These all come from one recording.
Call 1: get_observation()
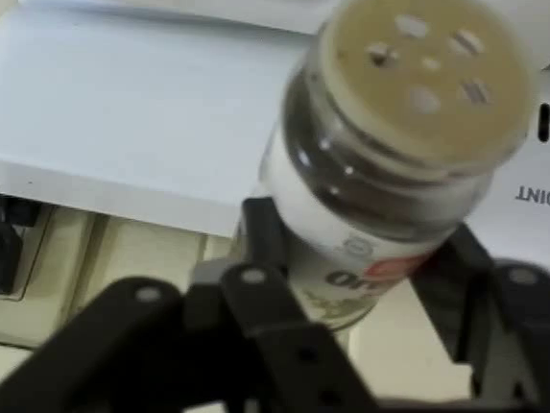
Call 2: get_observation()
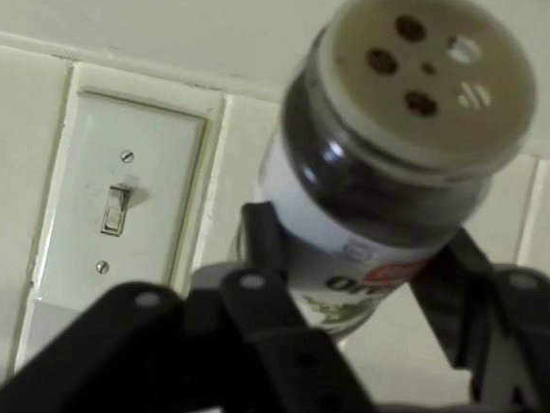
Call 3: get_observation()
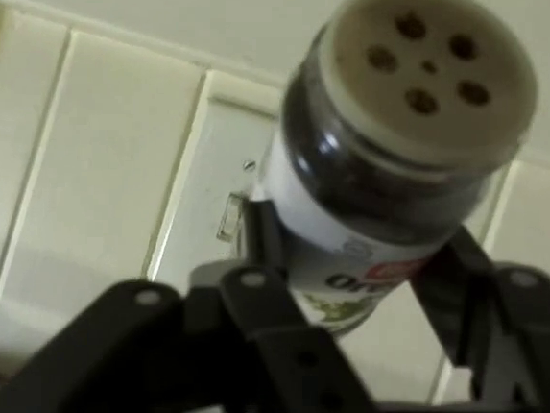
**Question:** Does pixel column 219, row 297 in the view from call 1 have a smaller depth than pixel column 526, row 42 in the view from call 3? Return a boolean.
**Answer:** True

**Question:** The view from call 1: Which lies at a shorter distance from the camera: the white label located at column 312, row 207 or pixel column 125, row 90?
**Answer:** white label located at column 312, row 207

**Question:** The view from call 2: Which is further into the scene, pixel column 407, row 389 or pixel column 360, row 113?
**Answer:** pixel column 407, row 389

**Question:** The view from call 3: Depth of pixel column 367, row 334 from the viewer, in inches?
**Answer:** 14.6

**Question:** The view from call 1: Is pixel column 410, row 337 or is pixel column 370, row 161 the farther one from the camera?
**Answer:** pixel column 410, row 337

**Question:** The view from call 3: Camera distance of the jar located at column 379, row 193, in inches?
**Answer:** 5.0

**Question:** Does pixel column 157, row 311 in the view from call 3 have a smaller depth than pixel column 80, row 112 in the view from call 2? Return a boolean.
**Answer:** True

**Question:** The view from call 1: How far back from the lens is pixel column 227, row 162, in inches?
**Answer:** 13.3

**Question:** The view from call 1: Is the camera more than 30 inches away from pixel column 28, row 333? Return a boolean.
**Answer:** False

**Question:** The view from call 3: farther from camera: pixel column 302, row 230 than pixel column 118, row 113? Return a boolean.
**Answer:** False

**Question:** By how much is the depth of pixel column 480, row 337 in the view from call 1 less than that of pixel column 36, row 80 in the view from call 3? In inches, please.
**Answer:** 9.0

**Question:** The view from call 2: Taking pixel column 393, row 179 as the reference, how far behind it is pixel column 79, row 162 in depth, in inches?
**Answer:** 8.7

